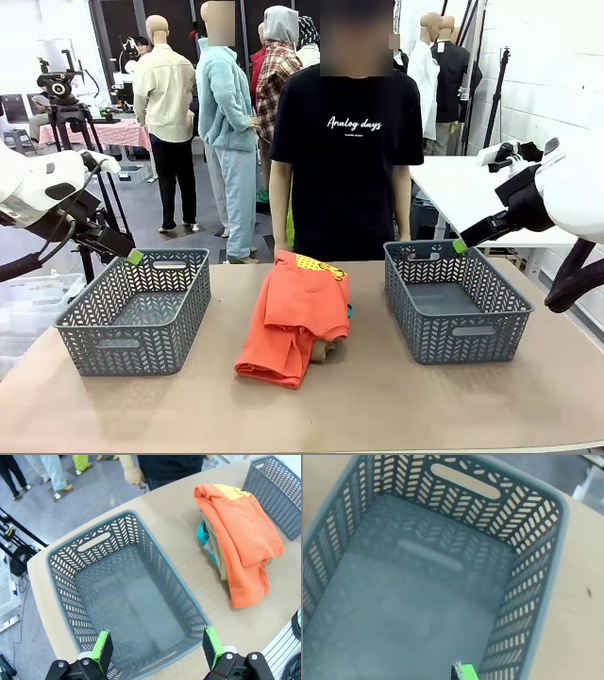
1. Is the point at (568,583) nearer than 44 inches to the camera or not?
yep
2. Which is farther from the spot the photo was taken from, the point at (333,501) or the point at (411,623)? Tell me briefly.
That would be the point at (411,623).
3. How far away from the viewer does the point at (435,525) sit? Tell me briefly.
Estimated at 17.5 inches.
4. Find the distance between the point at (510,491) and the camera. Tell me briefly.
Estimated at 14.9 inches.
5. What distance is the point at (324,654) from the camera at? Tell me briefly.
I'd say 14.1 inches.
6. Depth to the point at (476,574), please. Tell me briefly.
Around 17.0 inches.
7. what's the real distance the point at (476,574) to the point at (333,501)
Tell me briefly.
Roughly 7.8 inches.
